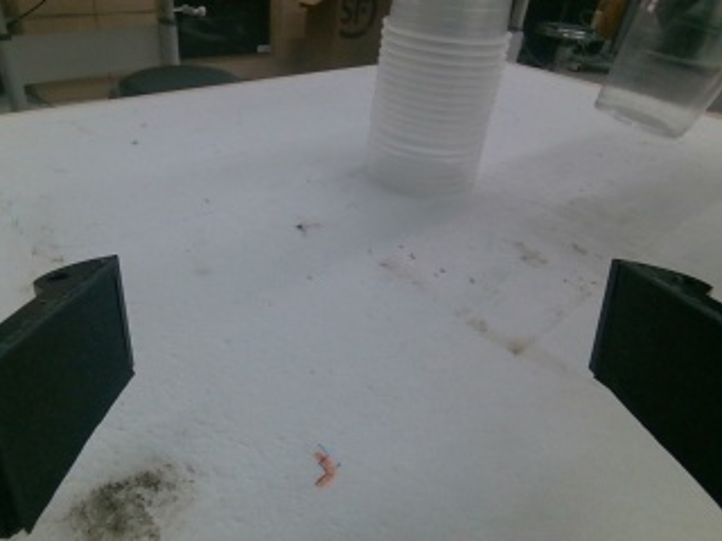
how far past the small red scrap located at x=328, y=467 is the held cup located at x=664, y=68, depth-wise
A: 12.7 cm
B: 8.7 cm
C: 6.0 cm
A
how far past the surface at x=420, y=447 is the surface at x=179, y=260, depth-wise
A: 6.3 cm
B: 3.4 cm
A
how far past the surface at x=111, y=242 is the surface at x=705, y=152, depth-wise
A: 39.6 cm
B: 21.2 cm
B
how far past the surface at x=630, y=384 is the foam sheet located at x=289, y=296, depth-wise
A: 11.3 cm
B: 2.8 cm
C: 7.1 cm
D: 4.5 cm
A
